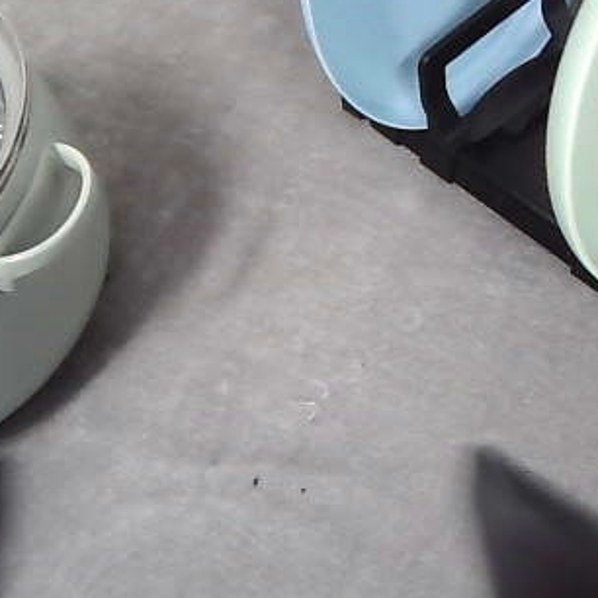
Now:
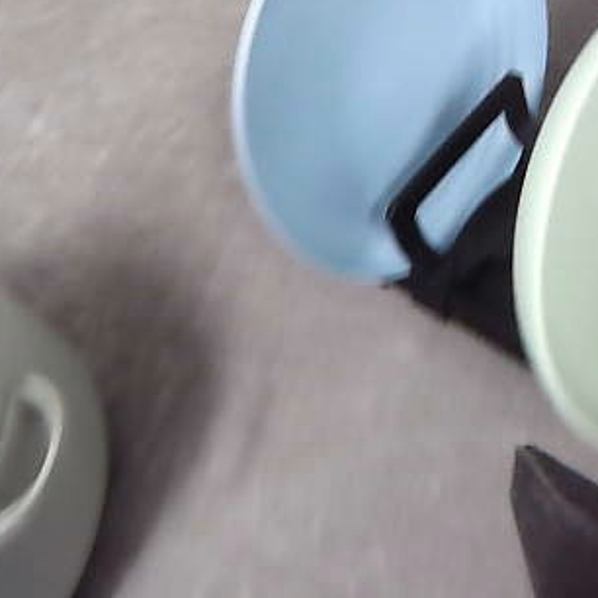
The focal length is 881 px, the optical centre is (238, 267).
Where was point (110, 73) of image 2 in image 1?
out of view
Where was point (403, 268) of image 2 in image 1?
[422, 122]
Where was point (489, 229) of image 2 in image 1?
[506, 103]
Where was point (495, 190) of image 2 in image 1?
[518, 69]
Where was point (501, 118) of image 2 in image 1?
[537, 0]
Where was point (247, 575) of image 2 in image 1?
[228, 372]
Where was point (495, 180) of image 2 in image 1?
[520, 59]
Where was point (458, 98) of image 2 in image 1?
out of view
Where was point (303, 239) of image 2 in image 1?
[340, 67]
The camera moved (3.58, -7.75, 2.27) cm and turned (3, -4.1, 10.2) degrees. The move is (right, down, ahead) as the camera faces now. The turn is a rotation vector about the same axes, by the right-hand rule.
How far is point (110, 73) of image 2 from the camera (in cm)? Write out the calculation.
Match in image 1: out of view, so can't triangulate
Depth ≈ 71.4 cm
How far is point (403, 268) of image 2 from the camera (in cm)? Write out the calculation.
Match in image 1: (422, 122)
Lens distortion: small
With the camera's turn undone = (422, 122) rotated by (-3, 4.1, -10.2) degrees = (462, 131)
Shift in y = 131 - 268 = -137 px
Pixels from centre = 131 - 267 = -136 px
Depth = (focal length × move down - pixels from centre × move ahead) / shift = (881 × (-7.75) - (-136) × 2.27) / (-137) = (-6827.75 - (-308.72)) / (-137) = -6519.03 / (-137) = 47.6 cm
